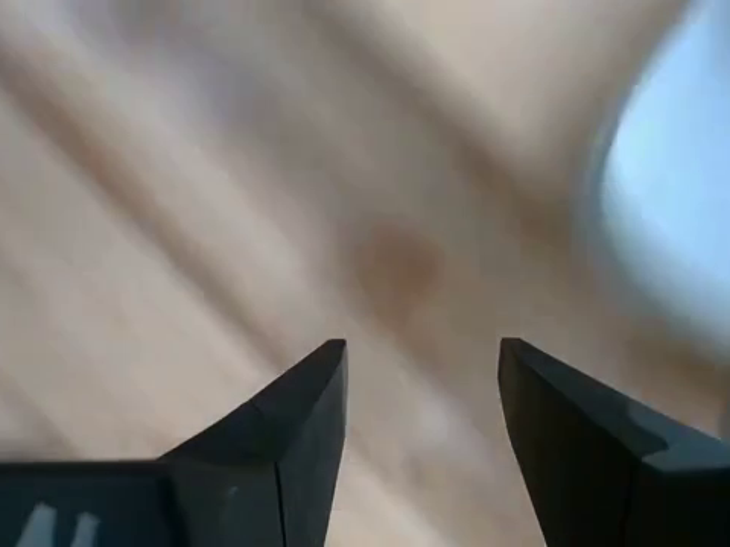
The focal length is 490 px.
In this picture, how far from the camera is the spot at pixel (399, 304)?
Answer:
roughly 211 mm
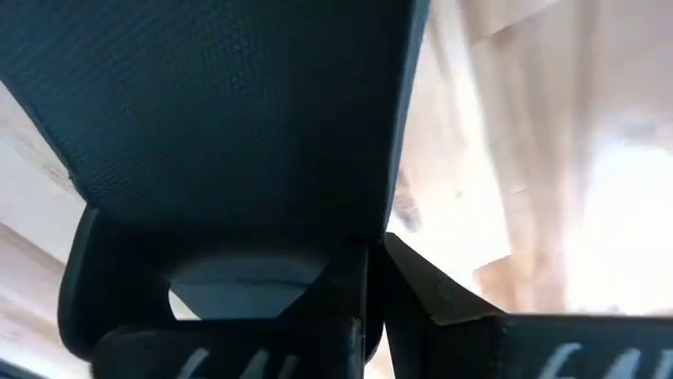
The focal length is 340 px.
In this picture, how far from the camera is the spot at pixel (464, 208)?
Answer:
roughly 191 mm
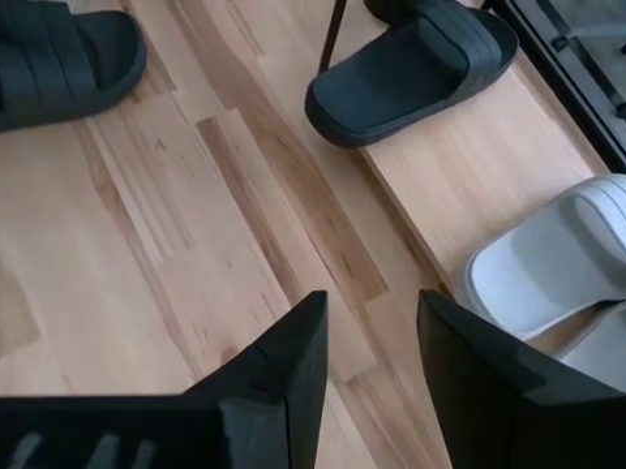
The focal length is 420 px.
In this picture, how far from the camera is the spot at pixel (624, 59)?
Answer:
roughly 1797 mm
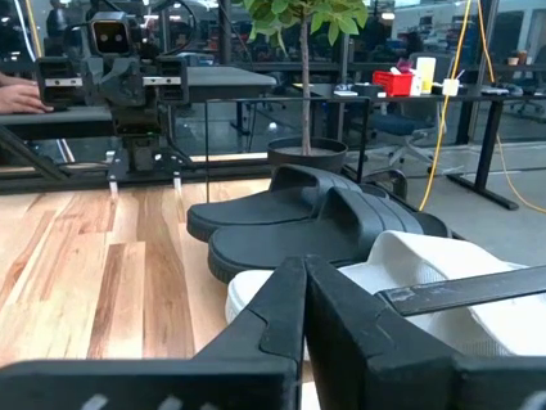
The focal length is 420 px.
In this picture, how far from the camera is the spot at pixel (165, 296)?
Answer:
roughly 420 mm
